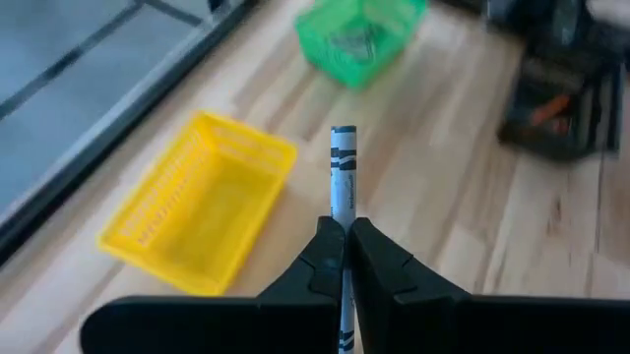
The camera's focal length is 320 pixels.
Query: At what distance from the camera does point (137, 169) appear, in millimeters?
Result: Around 346 millimeters.
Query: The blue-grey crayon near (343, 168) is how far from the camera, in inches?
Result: I'd say 3.8 inches.
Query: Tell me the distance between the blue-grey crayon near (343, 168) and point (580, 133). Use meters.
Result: 0.420 meters or so.
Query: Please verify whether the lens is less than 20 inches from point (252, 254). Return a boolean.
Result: True
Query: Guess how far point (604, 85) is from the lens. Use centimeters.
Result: Roughly 38.2 centimeters.
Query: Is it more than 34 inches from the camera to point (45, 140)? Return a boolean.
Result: True
